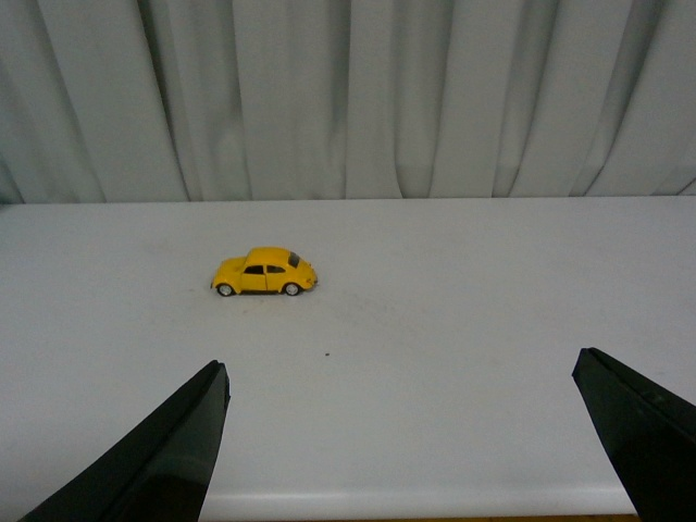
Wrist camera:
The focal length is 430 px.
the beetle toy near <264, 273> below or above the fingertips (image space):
above
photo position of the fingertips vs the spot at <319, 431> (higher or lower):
higher
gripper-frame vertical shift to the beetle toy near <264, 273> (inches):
down by 6.8
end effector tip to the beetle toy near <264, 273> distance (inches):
15.0
